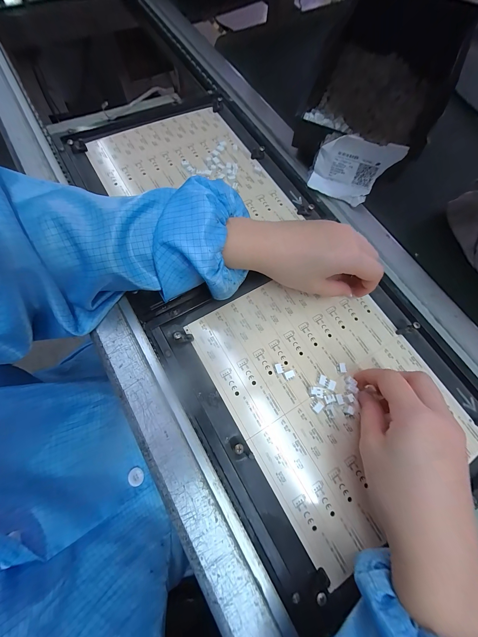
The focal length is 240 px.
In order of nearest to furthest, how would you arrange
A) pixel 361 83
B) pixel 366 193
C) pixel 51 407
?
pixel 51 407 → pixel 366 193 → pixel 361 83

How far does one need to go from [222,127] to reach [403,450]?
18.27 inches

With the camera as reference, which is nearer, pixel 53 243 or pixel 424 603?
pixel 424 603

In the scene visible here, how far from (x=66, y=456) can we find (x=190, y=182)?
0.29m

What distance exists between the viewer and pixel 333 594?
0.650ft

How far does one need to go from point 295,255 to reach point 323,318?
0.10 meters

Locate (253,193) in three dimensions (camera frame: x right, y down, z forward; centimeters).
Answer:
(1.9, -17.1, 33.6)

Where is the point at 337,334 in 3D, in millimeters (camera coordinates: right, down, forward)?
(110, 18, 274)

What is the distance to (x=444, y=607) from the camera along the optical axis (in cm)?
13.4

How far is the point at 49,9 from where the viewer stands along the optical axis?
49.0 cm

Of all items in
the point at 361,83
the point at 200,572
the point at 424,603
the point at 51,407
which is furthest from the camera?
the point at 361,83

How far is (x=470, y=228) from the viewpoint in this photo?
31.3 cm

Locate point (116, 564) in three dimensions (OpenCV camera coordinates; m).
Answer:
(-0.114, 0.229, 0.227)

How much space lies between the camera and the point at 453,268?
14.00 inches

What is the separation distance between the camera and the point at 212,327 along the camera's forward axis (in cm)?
26.8

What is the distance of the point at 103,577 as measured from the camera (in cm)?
21.4

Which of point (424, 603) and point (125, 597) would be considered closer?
point (424, 603)

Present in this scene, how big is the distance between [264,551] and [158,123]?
532mm

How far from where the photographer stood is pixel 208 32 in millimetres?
557

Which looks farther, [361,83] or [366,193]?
[361,83]

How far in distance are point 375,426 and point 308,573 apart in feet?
0.43

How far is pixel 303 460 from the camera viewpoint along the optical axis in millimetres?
229

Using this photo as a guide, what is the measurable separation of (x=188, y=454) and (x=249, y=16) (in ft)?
2.91
